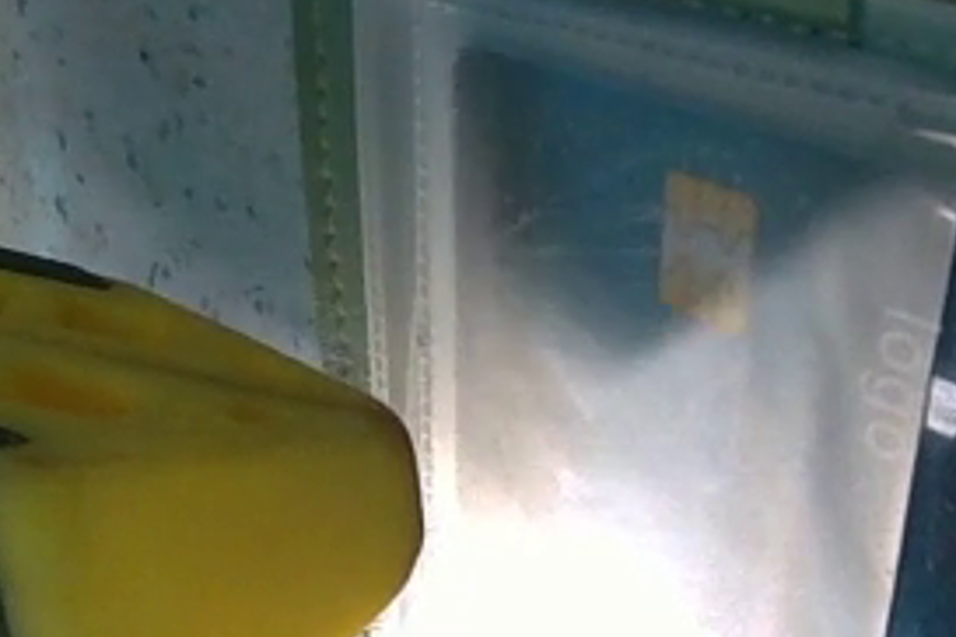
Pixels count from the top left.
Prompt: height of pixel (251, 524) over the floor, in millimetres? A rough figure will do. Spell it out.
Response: Thirty-six millimetres

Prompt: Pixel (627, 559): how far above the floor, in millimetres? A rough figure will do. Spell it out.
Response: Zero millimetres

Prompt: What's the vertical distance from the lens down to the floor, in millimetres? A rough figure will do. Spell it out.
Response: Eighty-three millimetres

